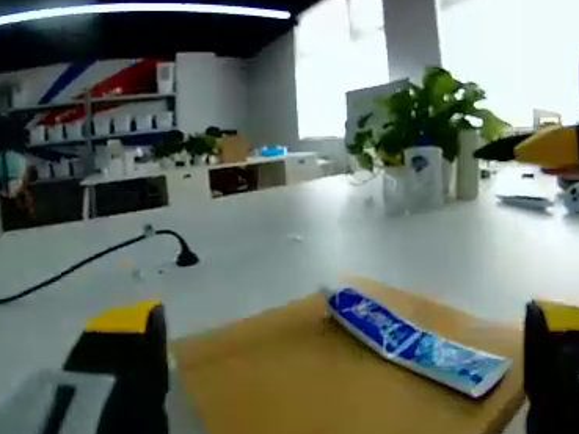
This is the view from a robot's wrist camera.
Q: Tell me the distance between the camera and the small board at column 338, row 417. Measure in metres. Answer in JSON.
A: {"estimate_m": 0.16}
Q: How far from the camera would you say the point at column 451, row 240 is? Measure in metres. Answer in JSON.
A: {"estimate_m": 0.48}
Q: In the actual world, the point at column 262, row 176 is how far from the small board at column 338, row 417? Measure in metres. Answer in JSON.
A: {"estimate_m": 3.47}
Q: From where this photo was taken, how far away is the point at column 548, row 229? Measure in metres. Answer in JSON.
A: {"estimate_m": 0.43}
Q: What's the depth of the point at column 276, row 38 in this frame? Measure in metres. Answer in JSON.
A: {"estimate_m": 4.47}
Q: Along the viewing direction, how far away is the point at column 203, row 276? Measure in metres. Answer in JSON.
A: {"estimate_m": 0.46}
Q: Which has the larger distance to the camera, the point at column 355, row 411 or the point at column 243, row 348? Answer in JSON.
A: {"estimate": "point at column 243, row 348"}
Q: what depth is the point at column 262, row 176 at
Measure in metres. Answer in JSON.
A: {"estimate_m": 3.57}
